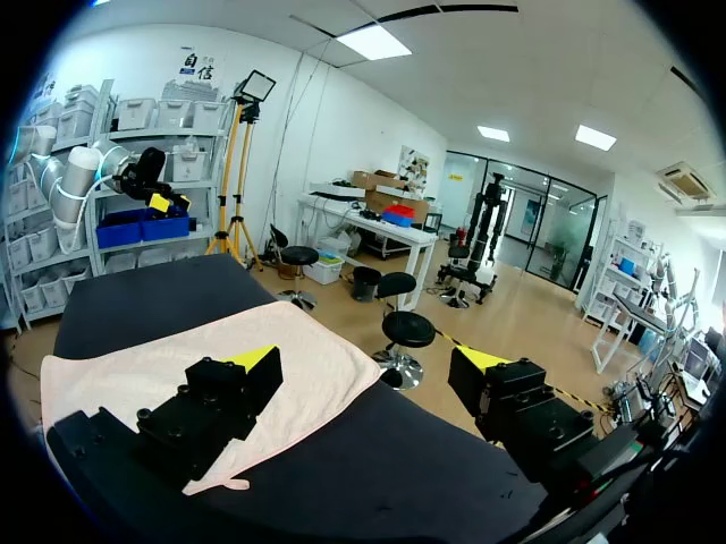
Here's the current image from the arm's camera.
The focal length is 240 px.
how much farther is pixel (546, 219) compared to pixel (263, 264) 1.34 m
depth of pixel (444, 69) 1.89 m
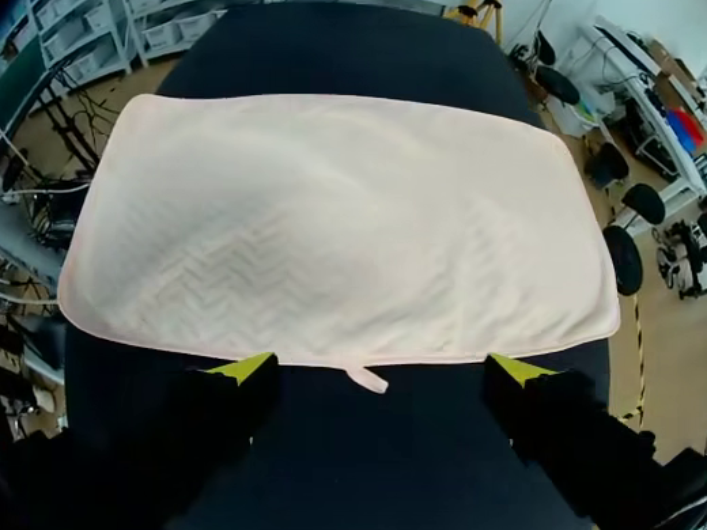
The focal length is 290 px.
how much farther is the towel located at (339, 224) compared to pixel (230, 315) 0.04 m
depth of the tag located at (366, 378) 0.23 m
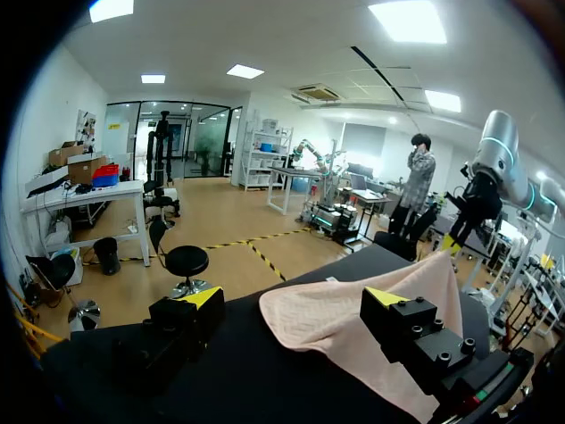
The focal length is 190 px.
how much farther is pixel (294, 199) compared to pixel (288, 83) 1.12 m
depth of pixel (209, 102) 4.29 m
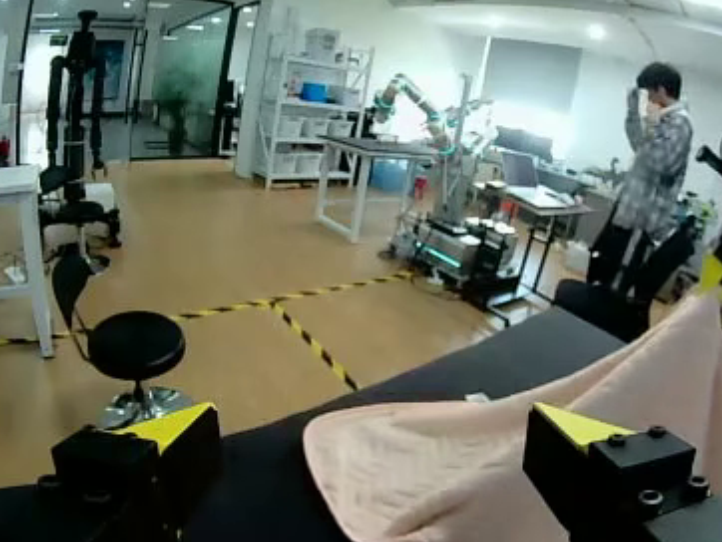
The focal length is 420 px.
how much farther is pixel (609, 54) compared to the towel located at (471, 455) 3.64 m
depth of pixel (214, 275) 2.41 m
